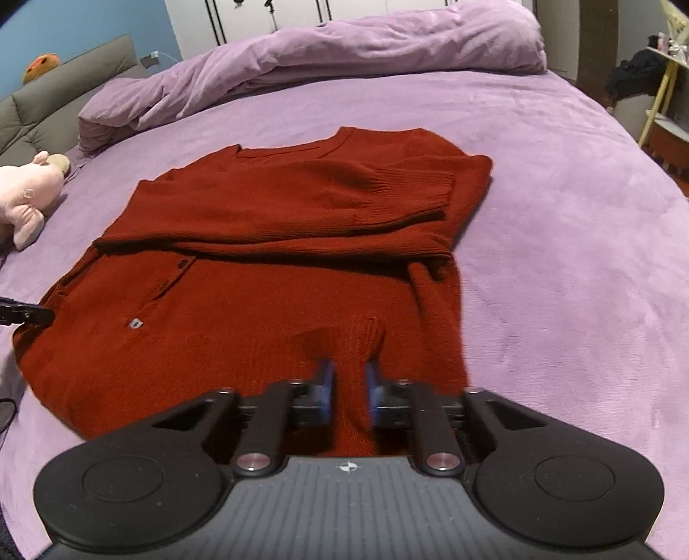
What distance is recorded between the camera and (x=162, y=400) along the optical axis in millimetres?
142

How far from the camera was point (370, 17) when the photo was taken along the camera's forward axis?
637mm

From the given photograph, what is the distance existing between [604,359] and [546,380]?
42 mm

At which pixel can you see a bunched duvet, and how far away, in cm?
(344, 48), 60.2 cm

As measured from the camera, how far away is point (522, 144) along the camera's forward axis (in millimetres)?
304

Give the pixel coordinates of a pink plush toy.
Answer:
(25, 194)

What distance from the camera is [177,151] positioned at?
1.766 feet

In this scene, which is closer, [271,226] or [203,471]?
[203,471]

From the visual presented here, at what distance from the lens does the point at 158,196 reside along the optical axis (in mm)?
341

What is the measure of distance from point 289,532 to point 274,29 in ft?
7.81

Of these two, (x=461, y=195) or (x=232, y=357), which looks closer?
(x=232, y=357)

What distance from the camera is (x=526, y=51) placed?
0.51m

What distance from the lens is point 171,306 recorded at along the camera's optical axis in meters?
0.22

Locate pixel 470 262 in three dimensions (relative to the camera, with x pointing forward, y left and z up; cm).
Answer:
(20.6, -8.3, 2.0)

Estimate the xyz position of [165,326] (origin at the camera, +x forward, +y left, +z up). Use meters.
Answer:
(0.192, 0.125, -0.023)

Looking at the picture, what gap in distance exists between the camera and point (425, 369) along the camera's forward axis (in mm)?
141

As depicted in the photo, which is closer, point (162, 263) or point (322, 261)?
point (322, 261)

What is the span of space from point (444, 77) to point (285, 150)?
1.401ft

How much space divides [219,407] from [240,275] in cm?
16.5
